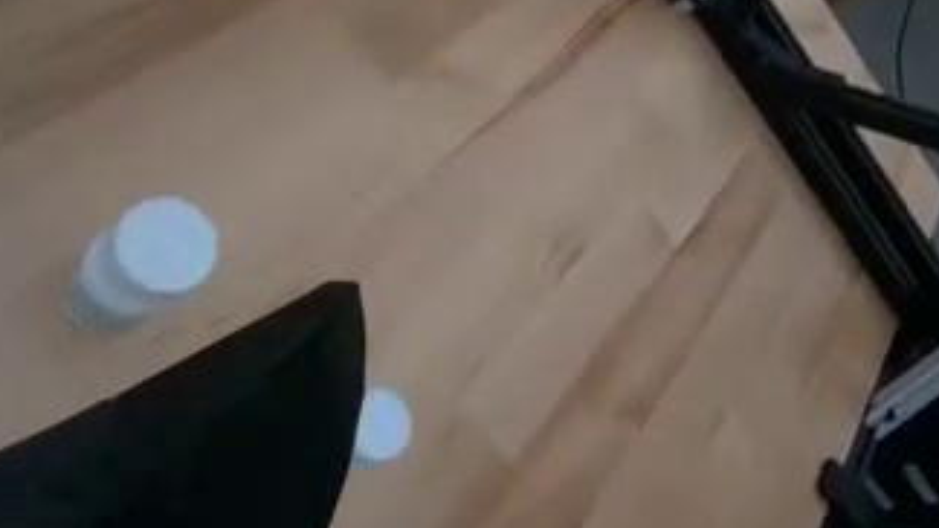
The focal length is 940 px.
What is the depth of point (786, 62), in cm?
69.1
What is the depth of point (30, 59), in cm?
36.5
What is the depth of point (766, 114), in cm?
70.9
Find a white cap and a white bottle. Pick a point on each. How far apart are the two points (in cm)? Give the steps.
White cap: at (386, 427), depth ≈ 34.8 cm
White bottle: at (149, 262), depth ≈ 30.5 cm
Difference in the image plane ≈ 9.5 cm
Depth difference = 34.8 - 30.5 = 4.3 cm
Total distance = √(difference in the image plane² + depth difference²) = √(9.5² + 4.3²) = 10.4 cm
